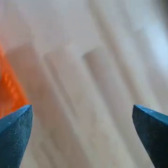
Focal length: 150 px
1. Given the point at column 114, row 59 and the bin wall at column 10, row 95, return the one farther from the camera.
The point at column 114, row 59
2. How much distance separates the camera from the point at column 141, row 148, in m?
Roughly 0.250 meters
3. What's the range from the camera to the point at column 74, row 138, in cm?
Roughly 20.7 centimeters
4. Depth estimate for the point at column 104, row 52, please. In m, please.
Roughly 0.226 meters
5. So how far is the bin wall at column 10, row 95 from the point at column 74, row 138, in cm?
Roughly 10.2 centimeters
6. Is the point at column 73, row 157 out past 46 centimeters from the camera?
No
